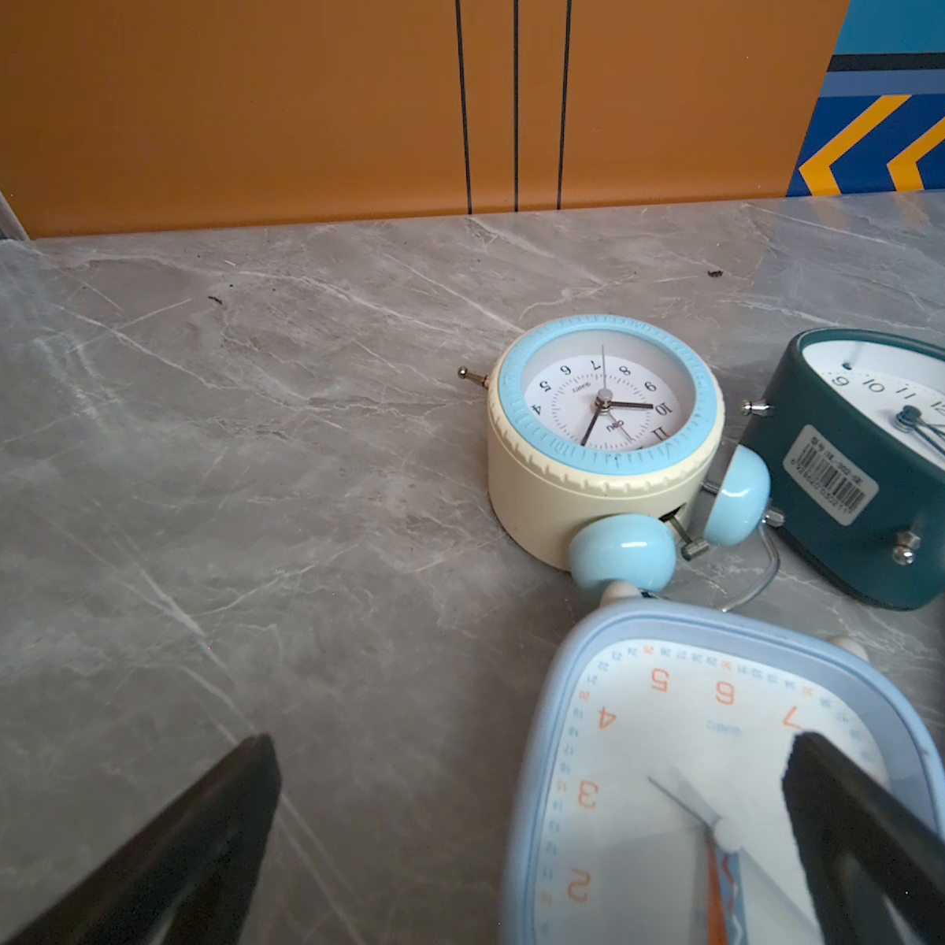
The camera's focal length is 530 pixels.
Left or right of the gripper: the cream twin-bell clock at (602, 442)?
Right
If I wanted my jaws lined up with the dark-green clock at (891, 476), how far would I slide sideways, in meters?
0.108 m to the right
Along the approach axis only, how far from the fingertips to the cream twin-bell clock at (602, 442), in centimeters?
9.8 cm
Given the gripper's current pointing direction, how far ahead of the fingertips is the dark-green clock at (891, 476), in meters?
0.080 m
